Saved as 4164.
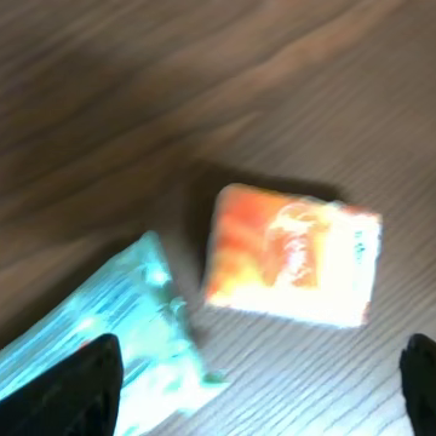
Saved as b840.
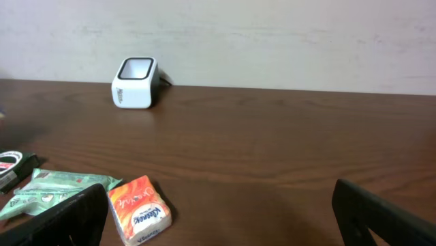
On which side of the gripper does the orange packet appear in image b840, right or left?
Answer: left
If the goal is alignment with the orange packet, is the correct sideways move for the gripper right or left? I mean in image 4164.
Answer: right
